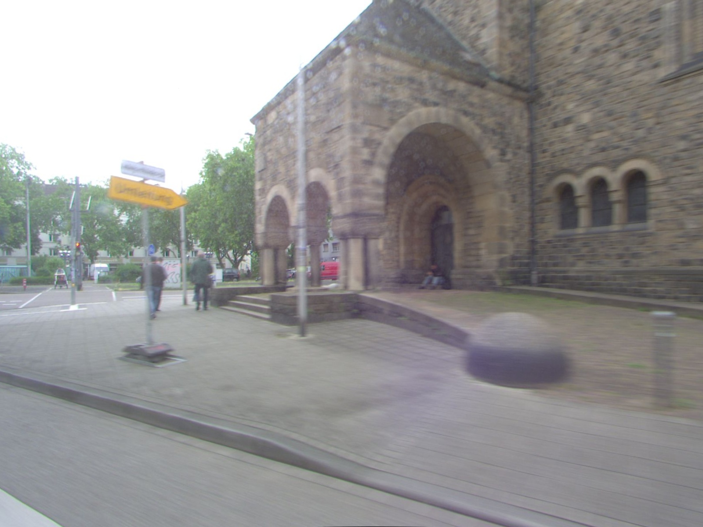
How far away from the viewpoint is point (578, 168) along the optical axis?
42.3 feet

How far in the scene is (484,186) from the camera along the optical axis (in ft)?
45.2

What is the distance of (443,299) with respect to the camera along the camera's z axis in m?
11.3

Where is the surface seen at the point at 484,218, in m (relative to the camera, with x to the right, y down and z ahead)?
(4.35, -1.42, 13.88)

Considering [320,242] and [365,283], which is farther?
[320,242]

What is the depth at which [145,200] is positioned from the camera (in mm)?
6773

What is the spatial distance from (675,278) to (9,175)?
89998 millimetres

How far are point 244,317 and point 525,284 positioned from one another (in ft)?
29.2

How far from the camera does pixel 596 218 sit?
12.8 meters

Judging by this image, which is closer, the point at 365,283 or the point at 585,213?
the point at 365,283

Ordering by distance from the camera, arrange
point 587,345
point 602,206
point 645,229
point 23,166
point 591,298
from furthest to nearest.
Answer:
1. point 23,166
2. point 602,206
3. point 645,229
4. point 591,298
5. point 587,345

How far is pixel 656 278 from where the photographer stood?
35.9 feet

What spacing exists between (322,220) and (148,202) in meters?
7.32

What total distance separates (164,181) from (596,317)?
869 cm

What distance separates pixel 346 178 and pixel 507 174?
19.1 ft

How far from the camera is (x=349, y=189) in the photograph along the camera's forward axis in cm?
1074

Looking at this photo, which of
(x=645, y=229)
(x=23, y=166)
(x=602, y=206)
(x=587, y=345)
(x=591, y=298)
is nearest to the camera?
(x=587, y=345)

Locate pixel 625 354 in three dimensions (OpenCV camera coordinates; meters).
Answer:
(3.88, 1.23, 5.91)

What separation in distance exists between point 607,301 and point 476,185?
5.45 metres

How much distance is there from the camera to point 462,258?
14699mm

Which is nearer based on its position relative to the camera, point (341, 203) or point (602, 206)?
point (341, 203)

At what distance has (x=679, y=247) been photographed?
10.6 m

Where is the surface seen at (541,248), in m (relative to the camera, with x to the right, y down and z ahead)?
(6.29, -0.47, 14.04)
